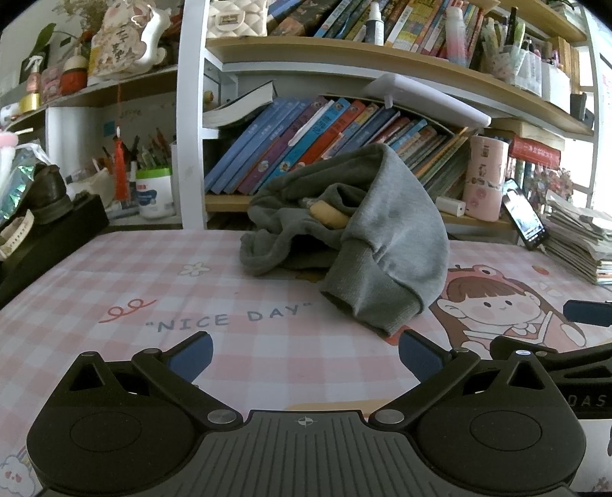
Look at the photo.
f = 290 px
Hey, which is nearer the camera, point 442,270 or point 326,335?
Point 326,335
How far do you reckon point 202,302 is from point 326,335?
12.5 cm
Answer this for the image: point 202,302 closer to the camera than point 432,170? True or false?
True
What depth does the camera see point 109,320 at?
22.0 cm
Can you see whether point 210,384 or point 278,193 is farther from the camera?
Point 278,193
